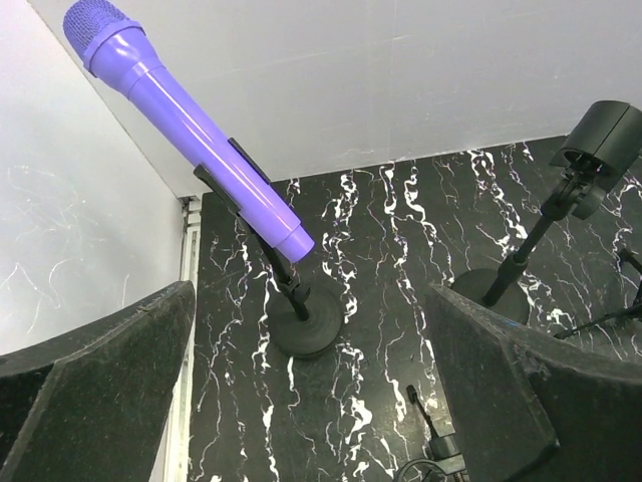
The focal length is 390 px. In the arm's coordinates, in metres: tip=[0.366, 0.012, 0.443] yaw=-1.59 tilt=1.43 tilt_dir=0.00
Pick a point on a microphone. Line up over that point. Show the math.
Microphone: pixel (114, 49)
Spot straight below the gripper: (353, 429)
Error right in the image ~ -0.133 m
Error up in the image ~ 0.183 m
Image right, in the arm's axes = (cos(yaw), sin(yaw)) = (cos(-1.59), sin(-1.59)) = (-0.019, -1.000)
Image up, in the arm's axes = (-sin(yaw), cos(yaw)) = (1.000, -0.019)
Move = error right * image right + error up * image up = -0.133 * (-0.019, -1.000) + 0.183 * (1.000, -0.019) = (0.186, 0.130) m
Target = tip + move = (0.366, 0.012) + (0.186, 0.130) = (0.552, 0.142) m
Length of the move = sqrt(0.186**2 + 0.130**2) = 0.227 m
Already lined up (within 0.02 m)? 0.227 >= 0.02, so no
